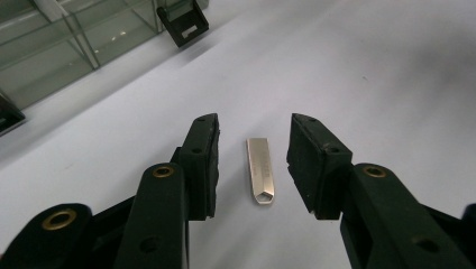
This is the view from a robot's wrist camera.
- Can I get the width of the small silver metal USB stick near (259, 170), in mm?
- 12 mm
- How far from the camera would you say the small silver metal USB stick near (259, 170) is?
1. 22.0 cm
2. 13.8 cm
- 2
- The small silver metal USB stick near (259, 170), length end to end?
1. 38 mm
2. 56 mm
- 1
